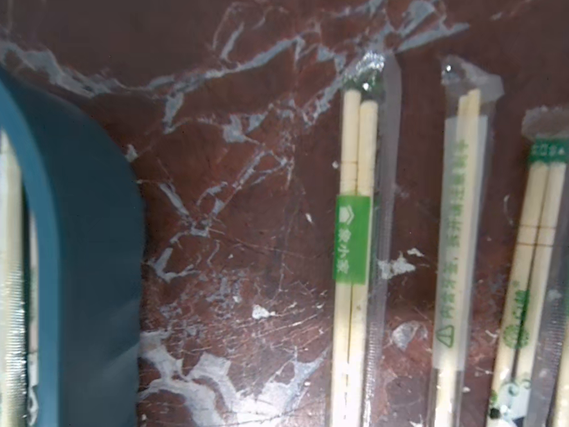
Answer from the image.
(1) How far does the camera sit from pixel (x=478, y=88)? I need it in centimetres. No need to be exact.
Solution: 13 centimetres from the camera.
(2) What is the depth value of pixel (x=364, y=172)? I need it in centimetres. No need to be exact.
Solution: Close to 14 centimetres.
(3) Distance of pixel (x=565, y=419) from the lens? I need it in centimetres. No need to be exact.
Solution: About 13 centimetres from the camera.
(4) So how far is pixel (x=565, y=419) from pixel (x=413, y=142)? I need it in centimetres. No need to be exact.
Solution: Best guess: 10 centimetres.
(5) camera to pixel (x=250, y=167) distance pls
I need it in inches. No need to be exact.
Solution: Maybe 6 inches.
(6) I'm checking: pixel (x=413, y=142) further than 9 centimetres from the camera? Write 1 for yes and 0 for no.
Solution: 1
